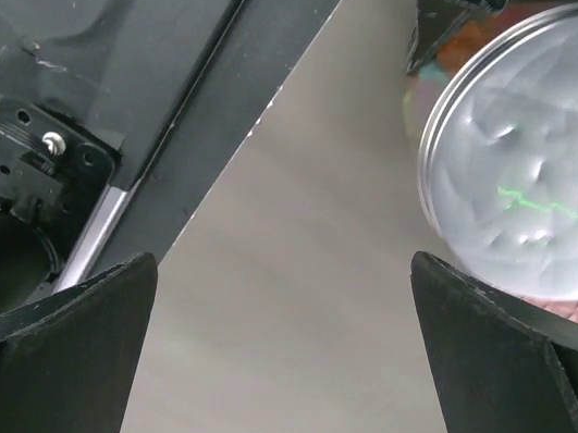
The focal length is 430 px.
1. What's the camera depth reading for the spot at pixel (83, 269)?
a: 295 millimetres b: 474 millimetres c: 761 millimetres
a
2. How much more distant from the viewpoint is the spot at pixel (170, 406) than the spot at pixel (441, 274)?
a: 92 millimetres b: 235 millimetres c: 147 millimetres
b
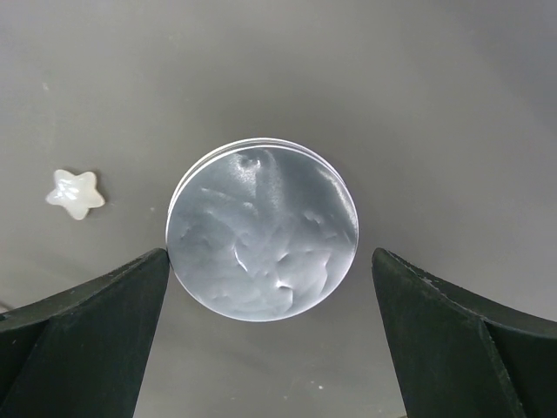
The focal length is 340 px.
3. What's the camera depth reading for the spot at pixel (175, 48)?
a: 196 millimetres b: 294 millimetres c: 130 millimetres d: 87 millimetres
c
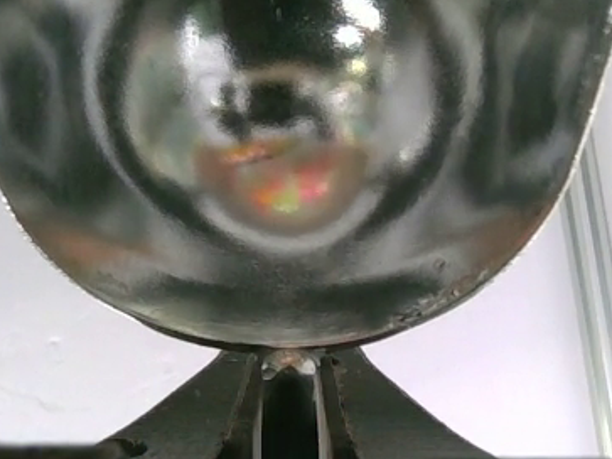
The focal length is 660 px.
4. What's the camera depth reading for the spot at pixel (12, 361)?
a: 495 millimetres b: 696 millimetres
a
